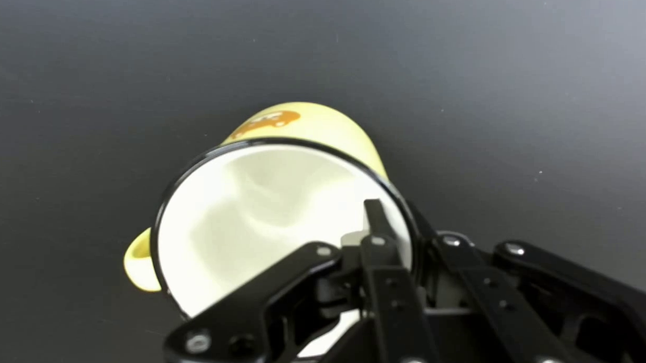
### From the camera, how far is point [148, 167]? Round it.
22 cm

### Compared with point [260, 15], is point [88, 187] closer to the camera? Return a boolean.
false

### How far apart, point to point, are point [326, 311] and point [260, 15]? Round it.
15 cm

